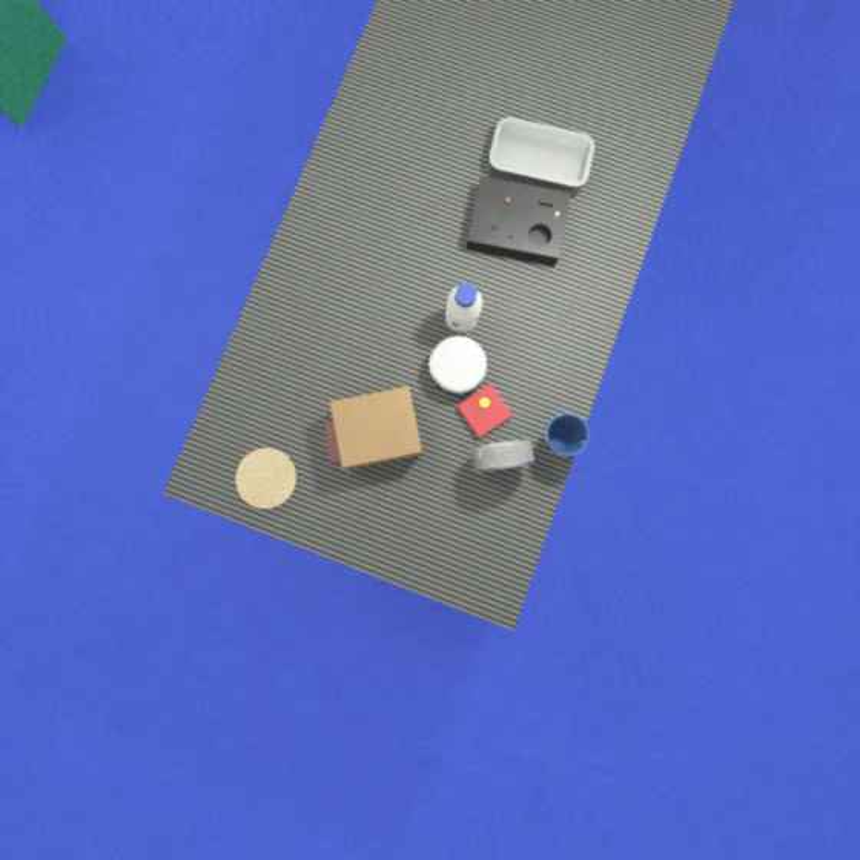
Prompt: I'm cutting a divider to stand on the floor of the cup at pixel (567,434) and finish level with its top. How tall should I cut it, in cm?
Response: 5.2 centimetres.

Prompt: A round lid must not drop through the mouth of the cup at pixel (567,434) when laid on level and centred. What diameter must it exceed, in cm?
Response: 5.5 centimetres.

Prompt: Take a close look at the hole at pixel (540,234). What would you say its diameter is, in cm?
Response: 3.6 centimetres.

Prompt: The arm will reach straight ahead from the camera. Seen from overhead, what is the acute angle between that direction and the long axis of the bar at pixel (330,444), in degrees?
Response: 10°.

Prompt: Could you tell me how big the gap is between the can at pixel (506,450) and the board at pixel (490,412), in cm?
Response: 1.6 centimetres.

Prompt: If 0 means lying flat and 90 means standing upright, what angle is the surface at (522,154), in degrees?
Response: 0°.

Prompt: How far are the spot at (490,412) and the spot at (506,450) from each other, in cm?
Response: 9.6 centimetres.

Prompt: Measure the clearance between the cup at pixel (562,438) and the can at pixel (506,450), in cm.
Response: 2.1 centimetres.

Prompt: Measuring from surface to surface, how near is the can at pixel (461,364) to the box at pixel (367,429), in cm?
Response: 3.9 centimetres.

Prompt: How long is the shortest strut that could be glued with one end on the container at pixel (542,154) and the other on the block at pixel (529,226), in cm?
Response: 1.1 centimetres.

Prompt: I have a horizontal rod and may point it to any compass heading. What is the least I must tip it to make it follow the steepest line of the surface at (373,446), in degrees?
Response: 0°.

